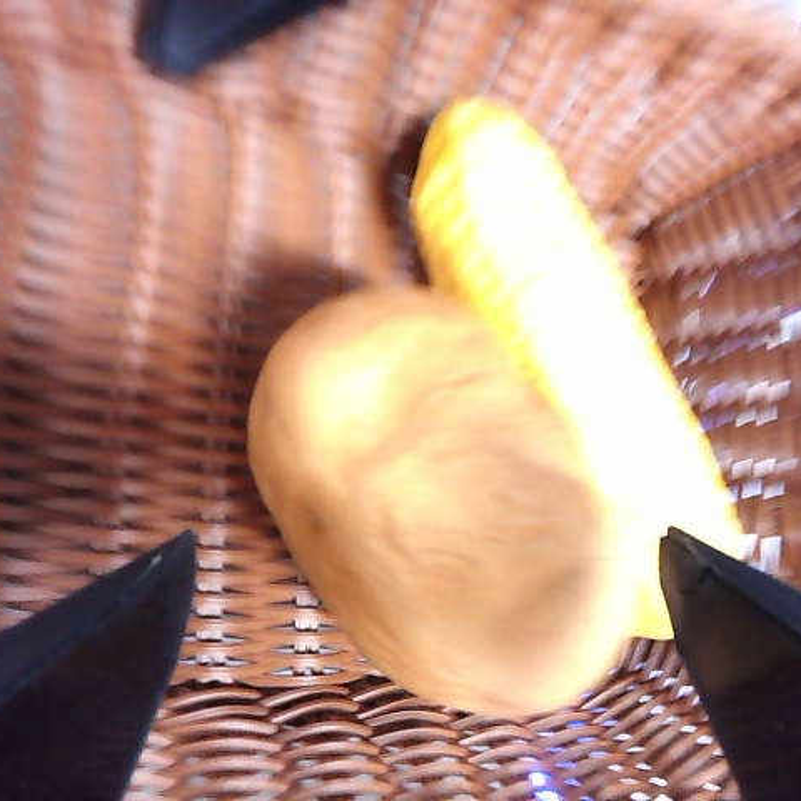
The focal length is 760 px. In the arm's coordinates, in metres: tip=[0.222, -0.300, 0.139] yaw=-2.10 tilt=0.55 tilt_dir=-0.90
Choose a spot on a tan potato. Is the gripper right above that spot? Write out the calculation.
Tan potato: pixel (423, 484)
Where the gripper would land: (408, 550)
Offset right in the image ≈ 0.003 m
Offset up in the image ≈ 0.013 m
Image right, in the arm's axes = (cos(yaw), sin(yaw)) = (cos(-2.10), sin(-2.10)) = (-0.505, -0.863)
Image up, in the arm's axes = (-sin(yaw), cos(yaw)) = (0.863, -0.505)
Move = offset right × image right + offset up × image up = 0.003 × (-0.505, -0.863) + 0.013 × (0.863, -0.505) = (0.010, -0.009) m
Goal = tip + move = (0.222, -0.300) + (0.010, -0.009) = (0.232, -0.309) m
Distance to move = √(0.010² + (-0.009)²) = 0.013 m
Lined up (within 0.02 m)? 0.013 < 0.02, so yes
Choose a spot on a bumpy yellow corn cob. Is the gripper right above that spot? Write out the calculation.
Bumpy yellow corn cob: pixel (508, 234)
Where the gripper would land: (408, 550)
Offset right in the image ≈ 0.032 m
Offset up in the image ≈ 0.079 m
Image right, in the arm's axes = (cos(yaw), sin(yaw)) = (cos(-2.10), sin(-2.10)) = (-0.505, -0.863)
Image up, in the arm's axes = (-sin(yaw), cos(yaw)) = (0.863, -0.505)
Move = offset right × image right + offset up × image up = 0.032 × (-0.505, -0.863) + 0.079 × (0.863, -0.505) = (0.052, -0.068) m
Goal = tip + move = (0.222, -0.300) + (0.052, -0.068) = (0.274, -0.368) m
Distance to move = √(0.052² + (-0.068)²) = 0.086 m
Lined up (within 0.02 m)? 0.086 ≥ 0.02, so no
